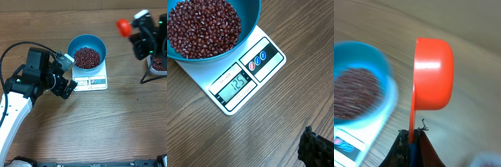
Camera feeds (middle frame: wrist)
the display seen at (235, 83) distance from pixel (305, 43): 17.0cm
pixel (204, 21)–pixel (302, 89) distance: 21.3cm
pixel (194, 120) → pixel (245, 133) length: 9.1cm
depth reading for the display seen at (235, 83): 25.9cm
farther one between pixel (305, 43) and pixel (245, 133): pixel (305, 43)
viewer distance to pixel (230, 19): 24.0cm
